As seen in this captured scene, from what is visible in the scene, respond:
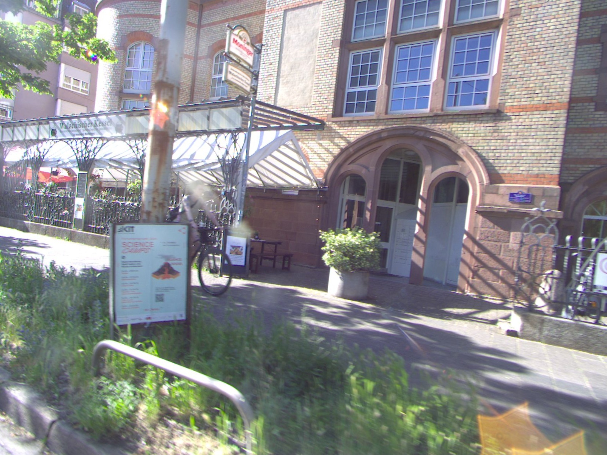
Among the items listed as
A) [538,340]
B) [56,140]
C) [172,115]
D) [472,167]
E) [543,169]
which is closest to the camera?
[172,115]

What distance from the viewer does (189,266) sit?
130 inches

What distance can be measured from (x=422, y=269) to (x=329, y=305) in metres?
4.85

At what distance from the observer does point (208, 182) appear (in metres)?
13.5

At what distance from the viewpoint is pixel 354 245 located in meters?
6.64

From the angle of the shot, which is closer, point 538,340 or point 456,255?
point 538,340

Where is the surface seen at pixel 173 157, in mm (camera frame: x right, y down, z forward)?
(-1201, -619, 3408)

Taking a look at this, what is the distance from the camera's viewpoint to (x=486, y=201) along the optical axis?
934 cm

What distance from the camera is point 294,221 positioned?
11.8 metres

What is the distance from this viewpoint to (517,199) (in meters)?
9.01

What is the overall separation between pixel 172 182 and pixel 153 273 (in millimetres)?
805

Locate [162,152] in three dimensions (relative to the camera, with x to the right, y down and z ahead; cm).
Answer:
(-125, -64, 328)

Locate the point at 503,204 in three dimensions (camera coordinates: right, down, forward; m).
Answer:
(4.72, -0.53, 9.13)

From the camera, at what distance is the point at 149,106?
10.3 feet

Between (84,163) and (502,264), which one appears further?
(84,163)

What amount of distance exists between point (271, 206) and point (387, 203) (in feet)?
12.9

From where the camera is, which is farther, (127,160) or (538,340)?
(127,160)

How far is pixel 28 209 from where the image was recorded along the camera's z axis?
12.4 meters

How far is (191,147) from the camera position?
10309 mm

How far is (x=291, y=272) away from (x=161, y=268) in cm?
667

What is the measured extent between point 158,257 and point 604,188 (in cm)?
1139

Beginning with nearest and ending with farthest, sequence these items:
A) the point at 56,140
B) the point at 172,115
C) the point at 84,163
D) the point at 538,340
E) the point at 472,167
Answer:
1. the point at 172,115
2. the point at 538,340
3. the point at 472,167
4. the point at 84,163
5. the point at 56,140

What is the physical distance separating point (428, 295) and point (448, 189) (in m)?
4.85
